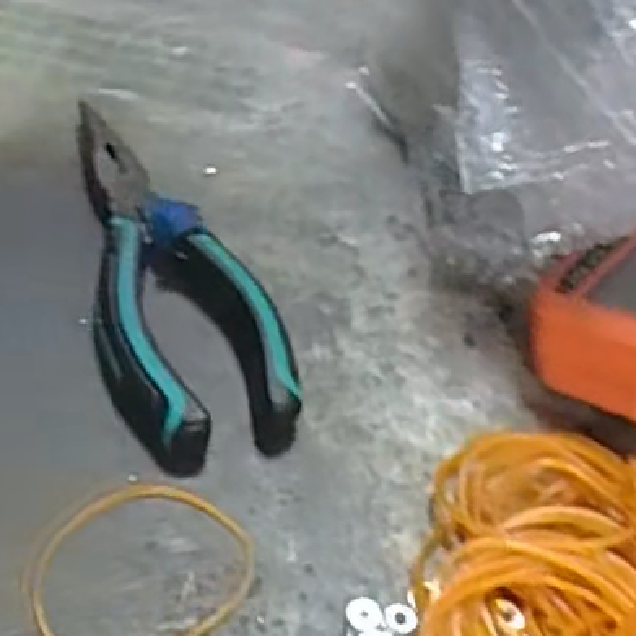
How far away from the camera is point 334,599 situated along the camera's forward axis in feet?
0.872

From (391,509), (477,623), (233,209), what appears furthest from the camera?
(233,209)

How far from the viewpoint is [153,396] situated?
0.283 meters

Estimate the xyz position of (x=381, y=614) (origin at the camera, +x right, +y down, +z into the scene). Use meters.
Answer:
(0.016, 0.077, 0.258)

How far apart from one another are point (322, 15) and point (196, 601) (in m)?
0.291

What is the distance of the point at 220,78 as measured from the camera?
0.419 meters

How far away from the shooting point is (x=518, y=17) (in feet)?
1.012

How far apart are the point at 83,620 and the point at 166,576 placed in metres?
0.024

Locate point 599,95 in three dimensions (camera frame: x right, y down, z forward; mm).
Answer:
(79, -62, 281)

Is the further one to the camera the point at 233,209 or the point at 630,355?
the point at 233,209

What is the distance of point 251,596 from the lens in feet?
0.862

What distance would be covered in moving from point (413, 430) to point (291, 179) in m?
0.120

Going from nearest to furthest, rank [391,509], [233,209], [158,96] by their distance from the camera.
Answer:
[391,509], [233,209], [158,96]

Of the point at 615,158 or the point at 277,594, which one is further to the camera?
the point at 615,158

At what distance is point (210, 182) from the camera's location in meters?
0.375

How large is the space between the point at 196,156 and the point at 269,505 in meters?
0.156

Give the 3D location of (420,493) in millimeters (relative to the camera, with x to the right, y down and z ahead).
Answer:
(30, 52, 291)

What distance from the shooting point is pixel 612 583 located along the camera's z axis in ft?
0.860

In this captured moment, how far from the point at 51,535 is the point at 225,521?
47 mm

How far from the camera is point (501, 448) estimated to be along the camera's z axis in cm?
29.2

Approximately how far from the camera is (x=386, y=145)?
40.3 centimetres

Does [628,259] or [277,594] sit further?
[628,259]

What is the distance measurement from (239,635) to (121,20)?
0.285 meters
